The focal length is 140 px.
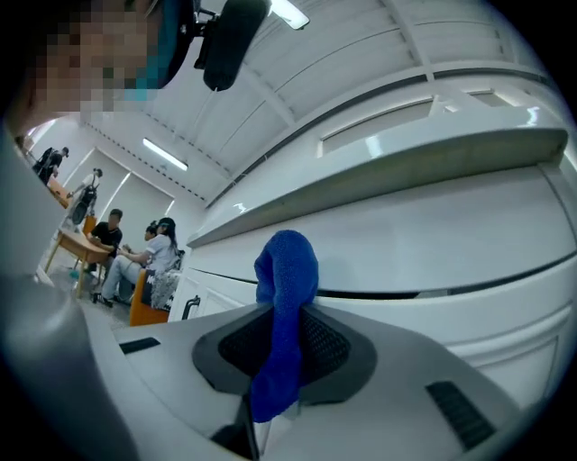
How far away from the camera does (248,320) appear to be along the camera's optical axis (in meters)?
0.07

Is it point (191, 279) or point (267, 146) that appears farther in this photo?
point (267, 146)

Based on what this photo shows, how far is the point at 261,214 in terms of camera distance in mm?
202

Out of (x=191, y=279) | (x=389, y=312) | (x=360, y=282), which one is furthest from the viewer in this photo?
(x=191, y=279)

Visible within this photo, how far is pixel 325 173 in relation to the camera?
125 mm

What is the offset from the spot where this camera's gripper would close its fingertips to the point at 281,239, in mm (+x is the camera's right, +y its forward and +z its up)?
(2, 7, 51)

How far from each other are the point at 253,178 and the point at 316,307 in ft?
7.55

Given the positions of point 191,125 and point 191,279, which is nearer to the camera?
point 191,279

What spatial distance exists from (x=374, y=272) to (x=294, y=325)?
7.5 centimetres

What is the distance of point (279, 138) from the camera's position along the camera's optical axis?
1879mm

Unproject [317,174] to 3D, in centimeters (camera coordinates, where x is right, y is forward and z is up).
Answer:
(3.1, 13.3, 6.5)

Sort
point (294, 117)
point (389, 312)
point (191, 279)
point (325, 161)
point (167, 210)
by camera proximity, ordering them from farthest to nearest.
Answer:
point (167, 210) > point (294, 117) > point (191, 279) > point (325, 161) > point (389, 312)

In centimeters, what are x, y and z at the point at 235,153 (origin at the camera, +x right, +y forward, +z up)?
(-102.1, 233.1, 162.5)

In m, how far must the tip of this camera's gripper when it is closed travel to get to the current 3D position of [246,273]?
0.11

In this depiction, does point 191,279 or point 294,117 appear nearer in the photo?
point 191,279

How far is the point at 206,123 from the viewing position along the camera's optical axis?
69.17 inches

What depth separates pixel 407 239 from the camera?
8.8cm

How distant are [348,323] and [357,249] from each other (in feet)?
0.21

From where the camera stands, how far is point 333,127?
4.684ft

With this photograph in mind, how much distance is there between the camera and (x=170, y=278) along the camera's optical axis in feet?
2.47

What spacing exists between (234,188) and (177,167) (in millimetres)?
1825

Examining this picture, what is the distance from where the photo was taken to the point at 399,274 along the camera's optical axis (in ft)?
0.27

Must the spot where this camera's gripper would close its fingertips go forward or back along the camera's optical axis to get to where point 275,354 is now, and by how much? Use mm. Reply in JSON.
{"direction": "back", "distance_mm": 20}

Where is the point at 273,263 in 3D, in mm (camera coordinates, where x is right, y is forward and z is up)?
(-12, 110, -22)

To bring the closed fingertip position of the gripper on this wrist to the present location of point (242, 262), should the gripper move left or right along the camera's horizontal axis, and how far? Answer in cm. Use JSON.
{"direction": "left", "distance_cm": 7.2}

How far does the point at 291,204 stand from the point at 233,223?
0.14m

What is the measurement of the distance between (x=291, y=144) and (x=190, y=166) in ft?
8.14
